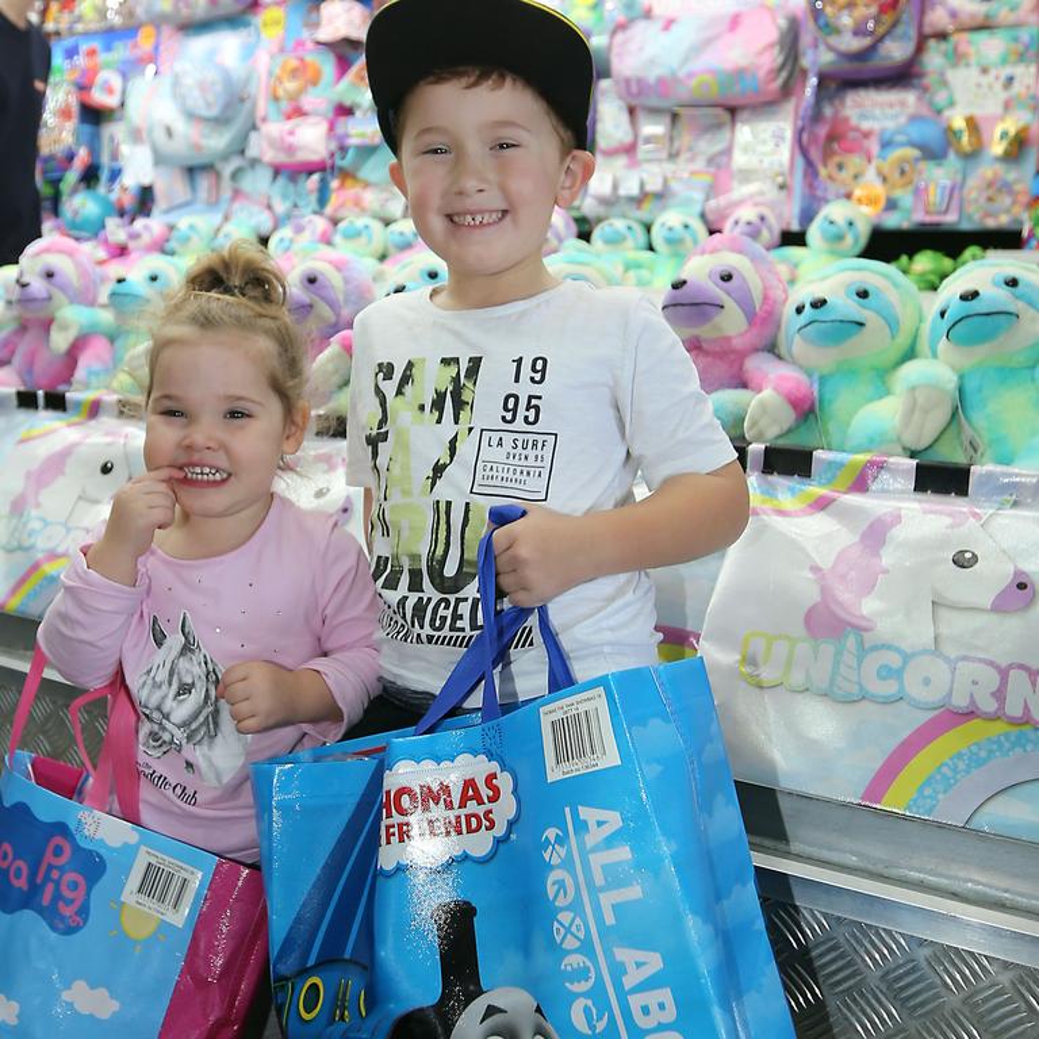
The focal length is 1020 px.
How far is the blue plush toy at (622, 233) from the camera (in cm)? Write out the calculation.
Edge pixels: (589, 236), (649, 236)
Physical span ≈ 14.9 cm
Apparent span = 649 − 589 = 60 px
Depth = focal length × physical span ÷ apparent span = 1020 × 14.9 ÷ 60 = 253.3 cm
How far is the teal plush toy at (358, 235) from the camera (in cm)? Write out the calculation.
Edge pixels: (331, 240), (385, 239)
Physical span ≈ 14.8 cm
Apparent span = √((385 − 331)² + (240 − 239)²) = 54 px
Depth = focal length × physical span ÷ apparent span = 1020 × 14.8 ÷ 54 = 279.6 cm
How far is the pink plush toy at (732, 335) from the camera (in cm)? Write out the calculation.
Edge pixels: (741, 236), (741, 413)
Physical span ≈ 30.8 cm
Apparent span = 413 − 236 = 177 px
Depth = focal length × physical span ÷ apparent span = 1020 × 30.8 ÷ 177 = 177.5 cm
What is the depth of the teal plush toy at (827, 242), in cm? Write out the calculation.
Edge pixels: (777, 267), (871, 215)
Physical span ≈ 24.3 cm
Apparent span = √((871 − 777)² + (267 − 215)²) = 107 px
Depth = focal length × physical span ÷ apparent span = 1020 × 24.3 ÷ 107 = 231.6 cm
